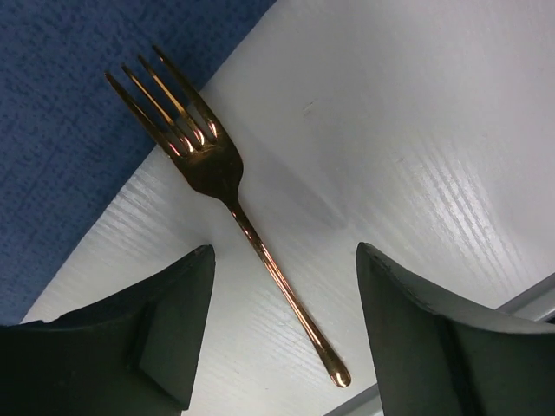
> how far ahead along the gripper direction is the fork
0.014 m
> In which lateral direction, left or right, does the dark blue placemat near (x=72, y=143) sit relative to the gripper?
left
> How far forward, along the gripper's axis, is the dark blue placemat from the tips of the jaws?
0.008 m
